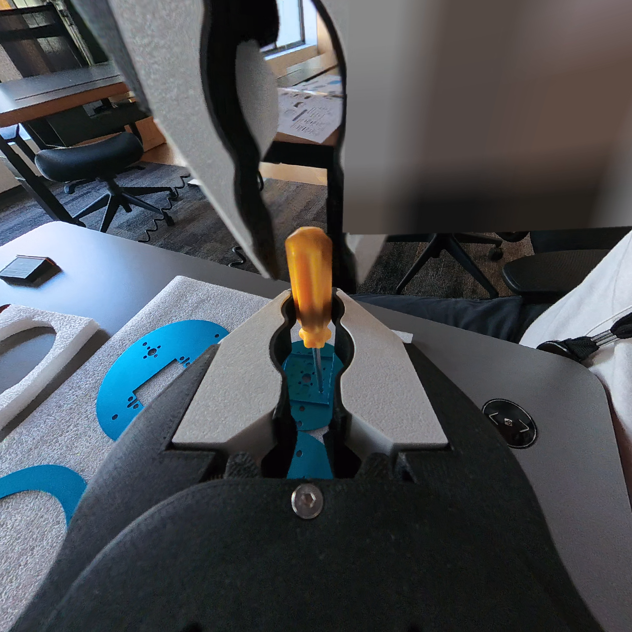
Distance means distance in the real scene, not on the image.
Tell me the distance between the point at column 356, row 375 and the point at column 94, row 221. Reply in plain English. The Euclidean distance from the point at column 356, row 375 to the point at column 94, row 221 measures 98.8 in.
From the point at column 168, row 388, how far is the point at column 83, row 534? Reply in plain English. Going straight from the point at column 168, row 388 to the point at column 83, row 534 covers 1.4 in.
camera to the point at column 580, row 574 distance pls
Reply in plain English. The distance between the camera and the point at column 580, row 574 comes out to 5.5 in.
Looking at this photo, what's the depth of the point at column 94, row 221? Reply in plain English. In camera coordinates, the point at column 94, row 221 has a depth of 74.5 in.
